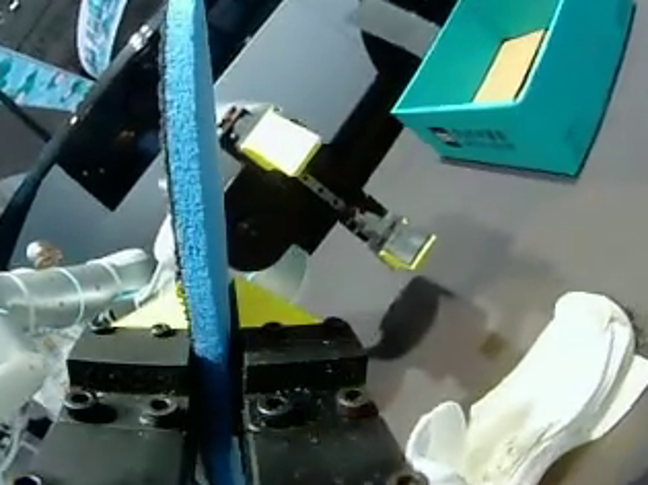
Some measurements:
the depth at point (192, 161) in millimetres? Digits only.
78

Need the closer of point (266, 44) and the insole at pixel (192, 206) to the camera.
insole at pixel (192, 206)

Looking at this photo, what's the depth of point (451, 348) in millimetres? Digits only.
525

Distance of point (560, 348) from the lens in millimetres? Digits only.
306

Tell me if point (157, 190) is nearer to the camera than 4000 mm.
yes

